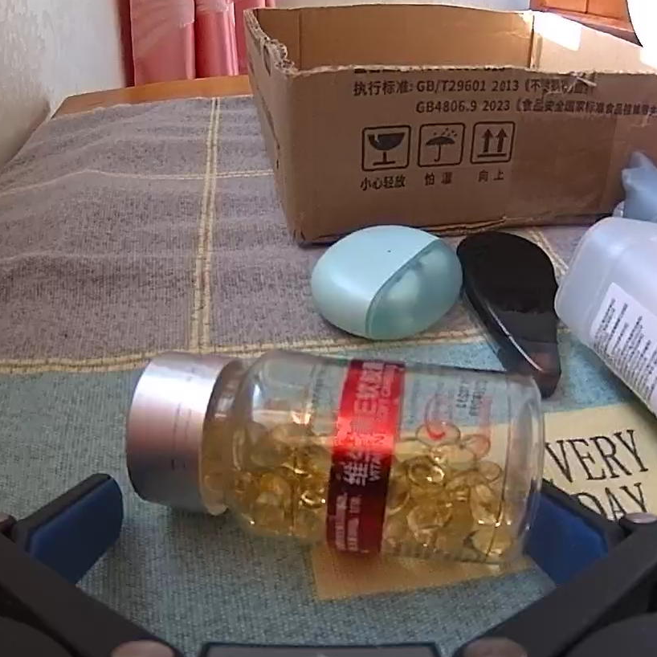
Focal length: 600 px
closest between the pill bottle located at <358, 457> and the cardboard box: the pill bottle
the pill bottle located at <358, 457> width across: 41 mm
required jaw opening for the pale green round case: 56 mm
